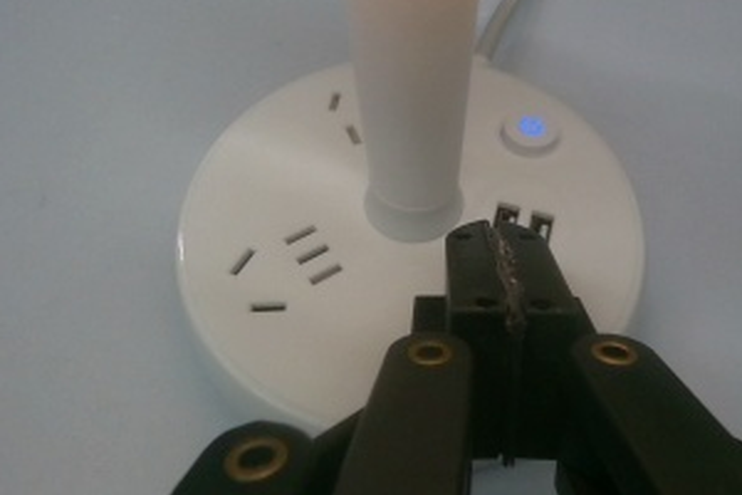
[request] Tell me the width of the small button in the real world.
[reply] 16 mm
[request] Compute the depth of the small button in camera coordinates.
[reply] 147 mm
